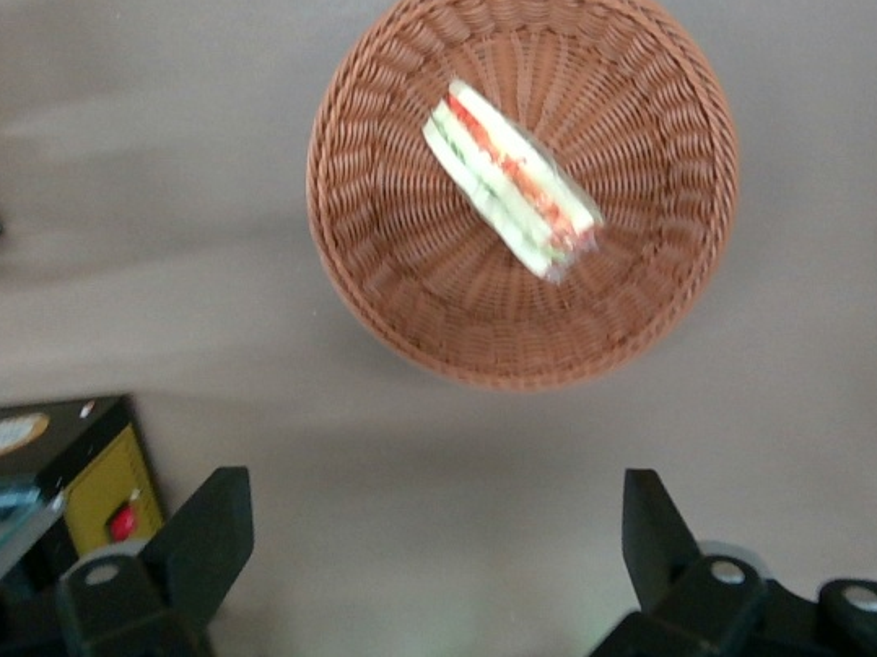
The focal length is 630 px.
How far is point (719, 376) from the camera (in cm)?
53.6
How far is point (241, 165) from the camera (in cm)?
47.6
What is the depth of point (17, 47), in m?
0.45
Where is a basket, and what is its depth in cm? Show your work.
Pixel: (584, 62)
Edge pixels: (327, 89), (716, 259)
Apparent size = √((716 − 327)² + (259 − 89)²) = 425 px
Actual size ≈ 28.9 cm
Distance from the camera = focal length × actual size ÷ apparent size = 630 × 28.9 ÷ 425 = 42.8 cm
